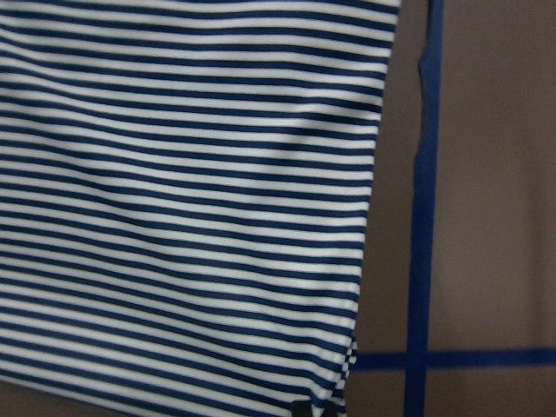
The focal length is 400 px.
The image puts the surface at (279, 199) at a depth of 0.186 meters.
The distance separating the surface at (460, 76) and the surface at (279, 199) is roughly 0.102 meters.
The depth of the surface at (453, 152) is 0.189 meters.
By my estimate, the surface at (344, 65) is 0.185 meters from the camera.
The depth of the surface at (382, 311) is 0.195 meters.
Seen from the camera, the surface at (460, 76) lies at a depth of 0.187 meters.
